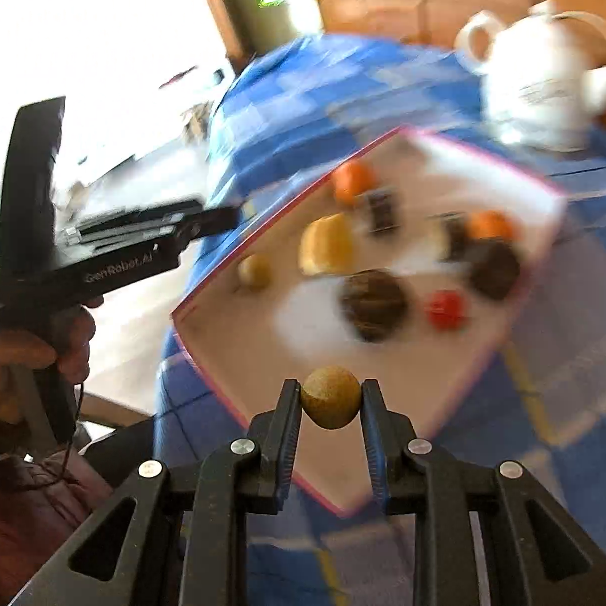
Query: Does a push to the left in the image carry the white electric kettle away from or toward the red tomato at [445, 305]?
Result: toward
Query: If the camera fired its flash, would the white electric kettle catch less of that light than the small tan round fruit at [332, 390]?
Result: yes
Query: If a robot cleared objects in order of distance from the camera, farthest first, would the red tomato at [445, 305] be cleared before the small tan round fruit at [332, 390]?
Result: yes
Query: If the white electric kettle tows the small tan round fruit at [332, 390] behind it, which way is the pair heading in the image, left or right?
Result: right
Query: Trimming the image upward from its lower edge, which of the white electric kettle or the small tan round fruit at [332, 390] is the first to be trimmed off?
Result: the small tan round fruit
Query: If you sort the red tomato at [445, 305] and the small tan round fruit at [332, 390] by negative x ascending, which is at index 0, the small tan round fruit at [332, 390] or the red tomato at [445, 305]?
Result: the red tomato
